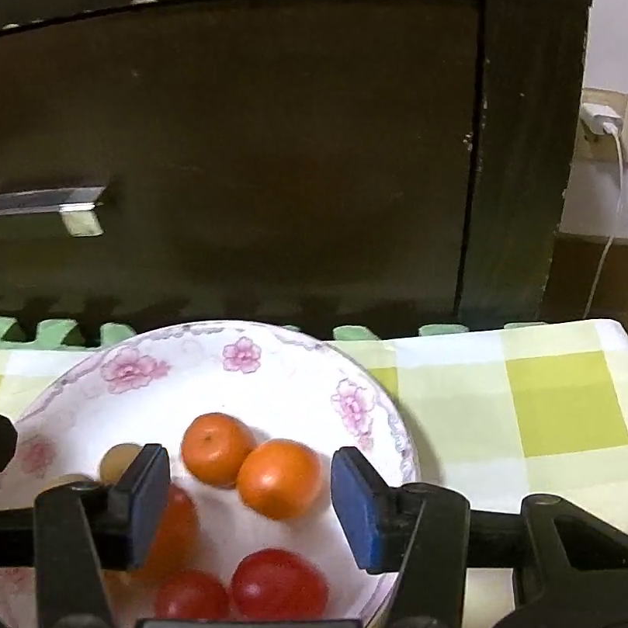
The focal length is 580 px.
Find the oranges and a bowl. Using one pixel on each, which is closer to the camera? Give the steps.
Oranges: pixel (280, 479), depth ≈ 21.6 cm
Bowl: pixel (166, 365), depth ≈ 28.5 cm
Comparison: 21.6 < 28.5
Answer: oranges
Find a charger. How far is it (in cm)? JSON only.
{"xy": [605, 124], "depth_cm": 52.2}
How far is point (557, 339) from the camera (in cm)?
27.2
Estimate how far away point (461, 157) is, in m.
0.242
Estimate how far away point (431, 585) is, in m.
0.067
